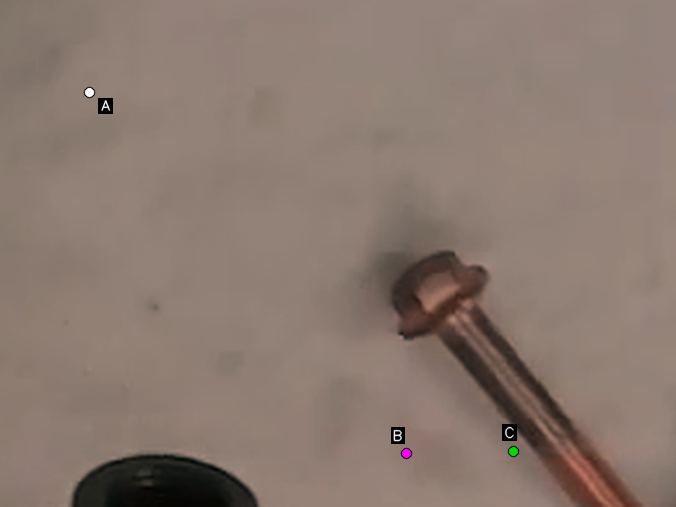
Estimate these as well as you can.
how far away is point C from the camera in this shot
I'd say 24.6 cm.
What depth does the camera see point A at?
It's roughly 23.0 cm from the lens.
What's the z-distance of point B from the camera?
Point B sits about 24.3 cm away.
